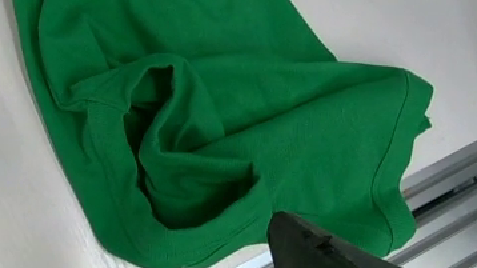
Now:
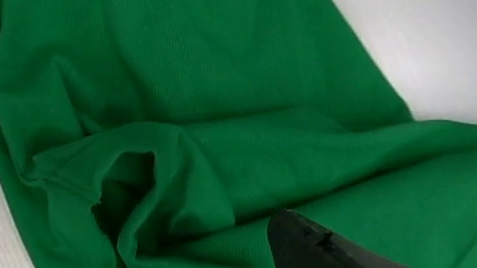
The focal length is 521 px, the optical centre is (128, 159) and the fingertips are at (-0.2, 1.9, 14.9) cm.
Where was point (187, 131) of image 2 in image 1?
[189, 62]
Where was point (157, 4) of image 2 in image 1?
out of view
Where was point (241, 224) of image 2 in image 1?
[229, 135]
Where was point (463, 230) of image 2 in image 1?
[382, 136]
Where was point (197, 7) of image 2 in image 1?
out of view
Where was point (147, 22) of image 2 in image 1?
out of view
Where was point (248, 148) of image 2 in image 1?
[231, 77]
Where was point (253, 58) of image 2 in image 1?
[227, 17]
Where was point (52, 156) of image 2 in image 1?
[89, 83]
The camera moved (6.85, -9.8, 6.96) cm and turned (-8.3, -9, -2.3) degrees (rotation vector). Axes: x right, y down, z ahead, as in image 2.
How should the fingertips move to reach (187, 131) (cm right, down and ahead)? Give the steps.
Match in image 1: (189, 62)
Lens distortion: small
With the camera's turn undone = (189, 62) rotated by (8.3, 9, 2.3) degrees = (284, -19)
Parallax in y = -19 − 131 = -150 px
Pixels from centre = -19 − 159 = -178 px
Depth = (focal length × move down − pixels from centre × move ahead) ÷ parallax = (521 × (-9.8) − (-178) × 6.96) ÷ (-150) = (-5105.8 − (-1238.88)) ÷ (-150) = -3866.92 ÷ (-150) = 25.8 cm
Right of the camera = (x − centre x) × depth ÷ focal length = (187 − 128) × 25.8 ÷ 521 = 2.9 cm
Down from the camera = (y − centre y) × depth ÷ focal length = (131 − 159) × 25.8 ÷ 521 = -1.4 cm
Offset = (right, down, depth) − fingertips = (2.9, -1.4, 25.8) − (-0.2, 1.9, 14.9) = (3.1, -3.3, 10.9) cm
Between the fingers? no
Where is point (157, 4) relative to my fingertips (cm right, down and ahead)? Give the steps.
Match in image 1: out of view, so can't triangulate
Estimated depth ≈ 26.6 cm
Right of the camera = (x − centre x) × depth ÷ focal length = (157 − 128) × 26.6 ÷ 521 = 1.5 cm
Down from the camera = (y − centre y) × depth ÷ focal length = (4 − 159) × 26.6 ÷ 521 = -7.9 cm
Offset = (right, down, depth) − fingertips = (1.5, -7.9, 26.6) − (-0.2, 1.9, 14.9) = (1.7, -9.8, 11.7) cm
Between the fingers? no
